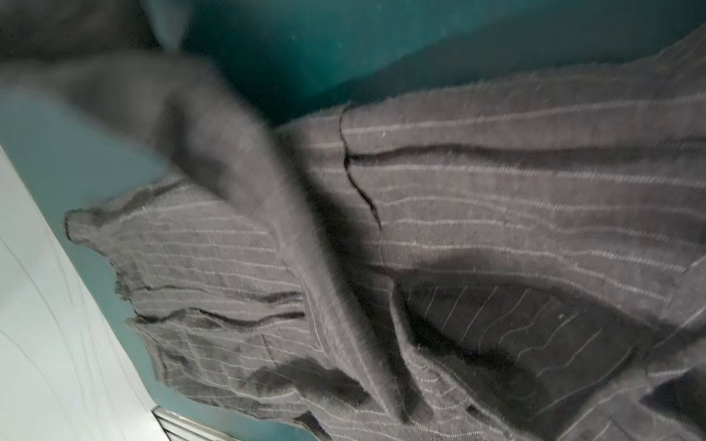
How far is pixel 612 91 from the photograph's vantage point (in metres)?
0.101

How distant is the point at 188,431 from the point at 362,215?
61.1cm

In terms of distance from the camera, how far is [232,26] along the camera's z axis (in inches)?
9.26

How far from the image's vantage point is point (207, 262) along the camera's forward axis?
360 millimetres

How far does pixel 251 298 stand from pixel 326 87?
187 mm

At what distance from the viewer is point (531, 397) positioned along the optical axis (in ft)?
0.450

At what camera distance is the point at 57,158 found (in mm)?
525

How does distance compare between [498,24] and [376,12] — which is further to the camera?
[376,12]

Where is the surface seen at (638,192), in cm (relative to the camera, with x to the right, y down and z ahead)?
(8.4, -0.8, 10.2)

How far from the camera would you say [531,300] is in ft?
0.521

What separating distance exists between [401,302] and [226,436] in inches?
18.18

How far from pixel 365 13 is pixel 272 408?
0.307 metres

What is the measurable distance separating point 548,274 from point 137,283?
0.470 meters

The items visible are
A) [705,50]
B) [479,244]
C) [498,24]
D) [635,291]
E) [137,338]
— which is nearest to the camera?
[705,50]

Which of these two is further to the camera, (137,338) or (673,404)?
(137,338)

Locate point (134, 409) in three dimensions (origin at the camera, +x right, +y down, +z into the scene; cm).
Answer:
(-37.9, 31.8, 72.4)

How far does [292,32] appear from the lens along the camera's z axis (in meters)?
0.208

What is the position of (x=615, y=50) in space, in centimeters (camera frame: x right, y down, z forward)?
(8.7, -5.3, 11.9)

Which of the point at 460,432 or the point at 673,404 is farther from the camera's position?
the point at 460,432

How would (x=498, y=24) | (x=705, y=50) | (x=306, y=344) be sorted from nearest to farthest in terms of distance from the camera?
(x=705, y=50) → (x=498, y=24) → (x=306, y=344)

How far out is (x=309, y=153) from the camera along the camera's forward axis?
7.91 inches

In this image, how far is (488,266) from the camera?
17.1 centimetres

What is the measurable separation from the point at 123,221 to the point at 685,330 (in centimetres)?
46.0
